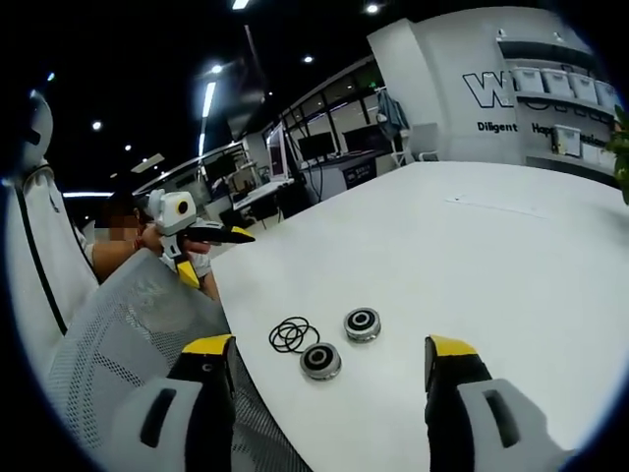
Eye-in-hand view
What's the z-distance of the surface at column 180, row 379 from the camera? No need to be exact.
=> 8 cm.
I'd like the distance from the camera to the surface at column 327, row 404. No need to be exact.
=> 15 cm.
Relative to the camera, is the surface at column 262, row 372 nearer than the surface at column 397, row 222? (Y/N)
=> Y.
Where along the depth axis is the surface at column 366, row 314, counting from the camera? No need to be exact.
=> 22 cm.
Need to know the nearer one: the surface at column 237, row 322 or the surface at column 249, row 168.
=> The surface at column 237, row 322.
